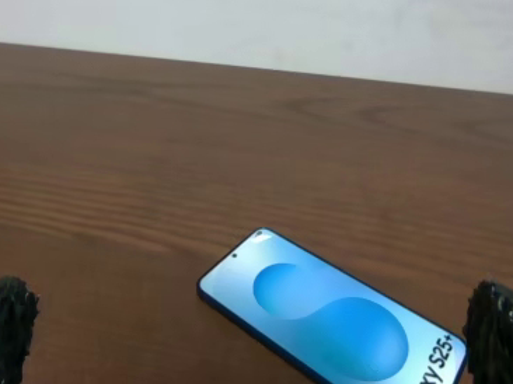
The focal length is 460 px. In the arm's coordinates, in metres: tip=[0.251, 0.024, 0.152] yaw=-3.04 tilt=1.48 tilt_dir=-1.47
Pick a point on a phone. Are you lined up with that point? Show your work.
Phone: at (358, 341)
Where the gripper would land if lowered straight down: below the image
Offset right in the image ≈ 0.069 m
Offset up in the image ≈ 0.102 m
Image right, in the arm's axes = (cos(yaw), sin(yaw)) = (cos(-3.04), sin(-3.04)) = (-0.995, -0.101)
Image up, in the arm's axes = (-sin(yaw), cos(yaw)) = (0.101, -0.995)
Move = offset right × image right + offset up × image up = 0.069 × (-0.995, -0.101) + 0.102 × (0.101, -0.995) = (-0.058, -0.108) m
Target = tip + move = (0.251, 0.024) + (-0.058, -0.108) = (0.193, -0.084) m
Distance to move = √((-0.058)² + (-0.108)²) = 0.123 m
Lined up (within 0.02 m)? 0.123 ≥ 0.02, so no
